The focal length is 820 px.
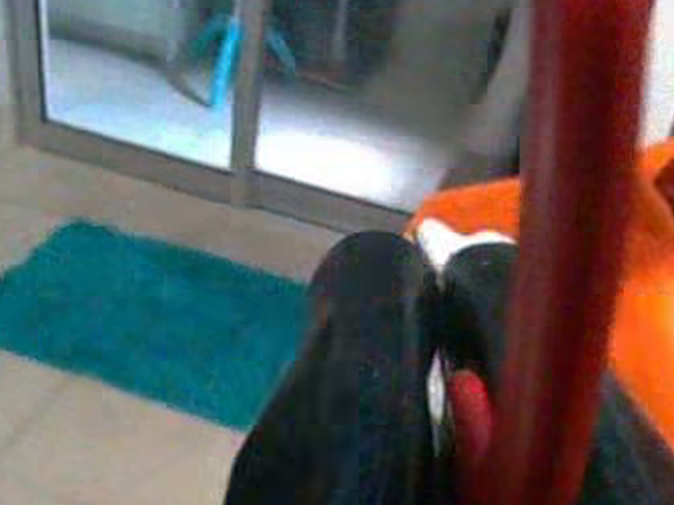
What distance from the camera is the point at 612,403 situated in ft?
0.21

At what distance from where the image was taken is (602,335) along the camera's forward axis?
0.181ft

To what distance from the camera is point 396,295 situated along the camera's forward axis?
0.08 metres

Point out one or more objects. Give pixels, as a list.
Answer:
- red hanger (570, 119)

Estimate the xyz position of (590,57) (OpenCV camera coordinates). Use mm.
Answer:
(16, -12, 51)

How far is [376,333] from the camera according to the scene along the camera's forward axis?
7.0 cm

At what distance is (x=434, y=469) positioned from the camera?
6.4 cm

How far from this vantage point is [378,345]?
69mm

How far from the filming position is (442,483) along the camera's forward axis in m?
0.07

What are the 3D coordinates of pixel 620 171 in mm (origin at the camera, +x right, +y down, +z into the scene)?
(18, -5, 52)

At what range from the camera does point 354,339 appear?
0.227 feet
